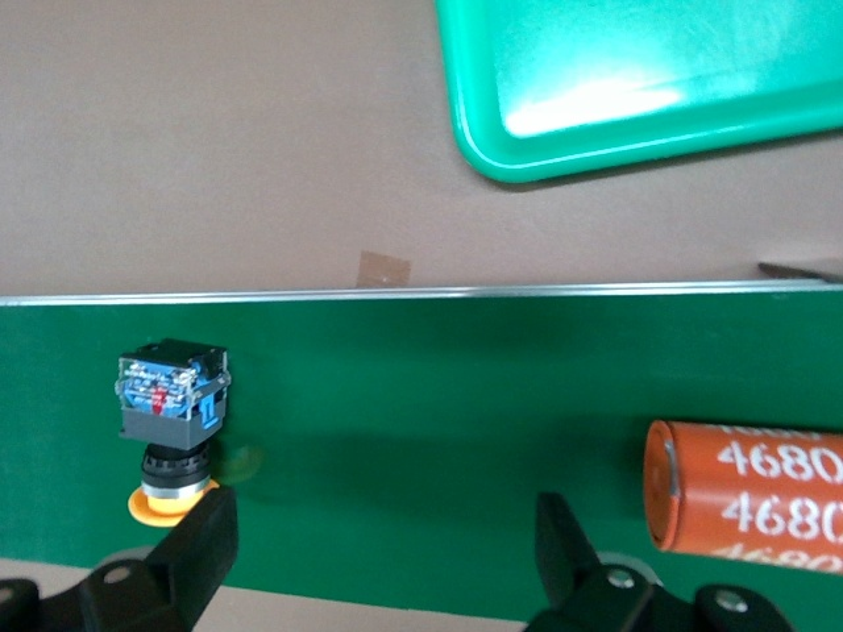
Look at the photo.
If I wanted my jaws lined up with the green tray at (572, 86), how far would I slide sideways in cm? Count right as positive.
+8.2

What's the z-distance of the green tray at (572, 86) from the camera in cm?
24.3

Gripper vs the green tray at (572, 86) in the camera picture: move up or move down to point straight at it?
up

